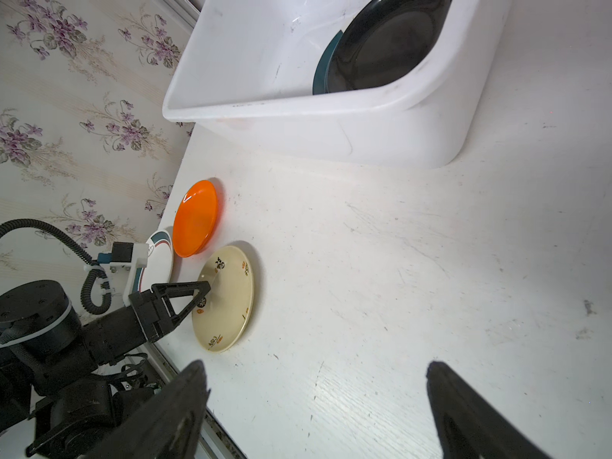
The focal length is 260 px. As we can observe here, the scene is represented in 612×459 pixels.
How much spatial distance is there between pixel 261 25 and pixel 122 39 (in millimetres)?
369

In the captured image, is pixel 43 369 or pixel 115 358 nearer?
pixel 43 369

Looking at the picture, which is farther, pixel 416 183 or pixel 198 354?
pixel 198 354

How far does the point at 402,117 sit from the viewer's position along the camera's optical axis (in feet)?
0.589

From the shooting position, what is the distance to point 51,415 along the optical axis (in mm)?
349

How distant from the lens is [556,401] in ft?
0.581

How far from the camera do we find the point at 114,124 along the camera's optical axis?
617mm

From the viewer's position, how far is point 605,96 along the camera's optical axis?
20.0 cm

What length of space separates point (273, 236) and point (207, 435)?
281mm

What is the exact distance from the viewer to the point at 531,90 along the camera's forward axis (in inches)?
9.15

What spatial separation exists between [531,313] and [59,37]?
865mm

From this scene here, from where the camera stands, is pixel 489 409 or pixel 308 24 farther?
pixel 308 24

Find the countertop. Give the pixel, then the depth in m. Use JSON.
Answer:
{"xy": [459, 259], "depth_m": 0.235}

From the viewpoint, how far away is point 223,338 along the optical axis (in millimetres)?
398

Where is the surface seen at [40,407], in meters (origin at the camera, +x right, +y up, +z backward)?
(-0.350, -0.219, -0.349)

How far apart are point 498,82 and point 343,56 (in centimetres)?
17.5

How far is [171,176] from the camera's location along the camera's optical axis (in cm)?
72.6

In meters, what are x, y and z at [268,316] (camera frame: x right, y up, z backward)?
(-0.051, -0.113, -0.358)
